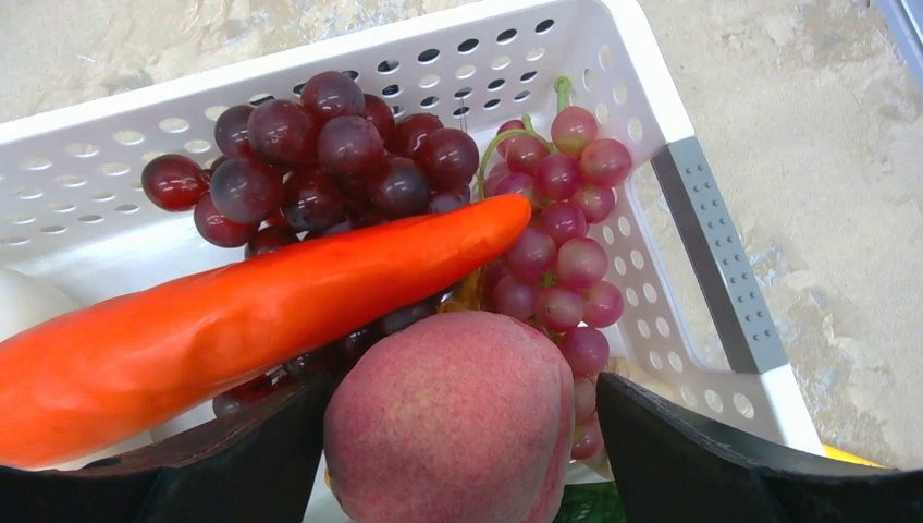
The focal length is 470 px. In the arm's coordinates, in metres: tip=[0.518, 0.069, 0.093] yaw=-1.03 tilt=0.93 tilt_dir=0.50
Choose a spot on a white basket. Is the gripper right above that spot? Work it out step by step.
White basket: at (87, 239)
Going straight down, the gripper lands at: (462, 384)
Offset right in the picture ≈ -0.161 m
Offset up in the picture ≈ 0.059 m
Picture right, in the arm's axes = (cos(yaw), sin(yaw)) = (cos(-1.03), sin(-1.03)) = (0.515, -0.857)
Picture up, in the arm's axes = (-sin(yaw), cos(yaw)) = (0.857, 0.515)
Move = offset right × picture right + offset up × picture up = -0.161 × (0.515, -0.857) + 0.059 × (0.857, 0.515) = (-0.032, 0.168) m
Goal = tip + move = (0.518, 0.069) + (-0.032, 0.168) = (0.486, 0.237) m
Distance to move = √((-0.032)² + 0.168²) = 0.171 m
Lined up (within 0.02 m)? 0.171 ≥ 0.02, so no
